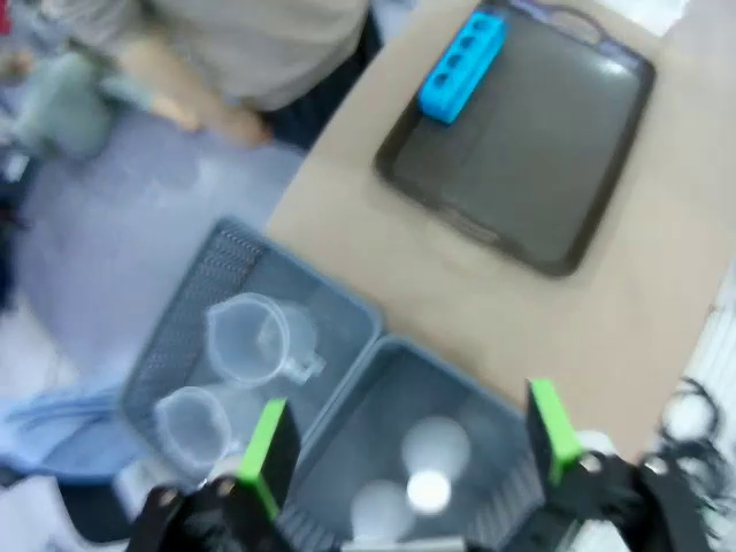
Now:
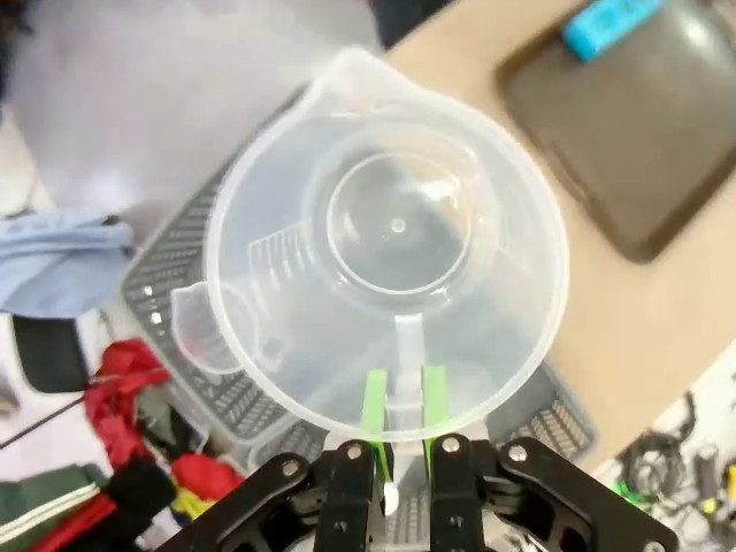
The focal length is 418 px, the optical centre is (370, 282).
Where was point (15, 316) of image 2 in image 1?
[59, 481]
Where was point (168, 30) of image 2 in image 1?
[150, 202]
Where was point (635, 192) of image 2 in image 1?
[540, 215]
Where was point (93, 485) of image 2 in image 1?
out of view
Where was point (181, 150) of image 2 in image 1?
hidden
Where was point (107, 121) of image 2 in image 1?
[114, 294]
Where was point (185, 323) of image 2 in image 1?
[175, 430]
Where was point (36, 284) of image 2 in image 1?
[71, 445]
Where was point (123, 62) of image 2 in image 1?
[117, 238]
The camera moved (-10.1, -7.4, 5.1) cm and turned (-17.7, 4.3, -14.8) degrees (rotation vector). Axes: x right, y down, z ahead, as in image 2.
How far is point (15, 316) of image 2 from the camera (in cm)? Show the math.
Match in image 1: (59, 481)
Lens distortion: too large to triangulate
Depth by eye: about 117.9 cm
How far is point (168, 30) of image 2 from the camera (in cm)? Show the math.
Match in image 1: (150, 202)
Lens distortion: too large to triangulate
Depth by eye: about 134.8 cm
